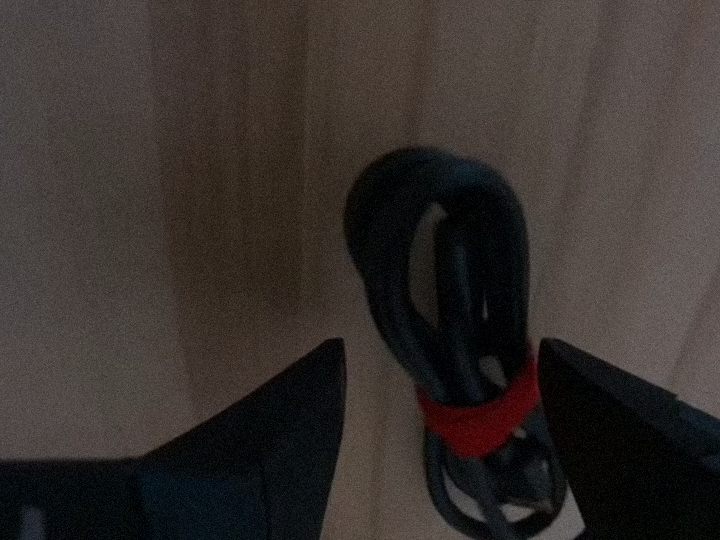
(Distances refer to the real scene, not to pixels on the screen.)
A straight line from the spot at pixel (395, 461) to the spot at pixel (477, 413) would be 4.5 centimetres long.
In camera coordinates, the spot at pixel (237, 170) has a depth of 10.4 centimetres.
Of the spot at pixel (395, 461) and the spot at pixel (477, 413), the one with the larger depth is the spot at pixel (395, 461).
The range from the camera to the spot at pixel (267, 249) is 11.2 centimetres.
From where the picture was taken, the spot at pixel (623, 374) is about 8.3 centimetres away.
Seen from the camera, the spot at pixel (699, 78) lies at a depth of 10.9 centimetres.
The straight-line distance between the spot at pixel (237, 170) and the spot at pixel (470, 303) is 5.7 centimetres.
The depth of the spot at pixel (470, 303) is 10.7 centimetres.
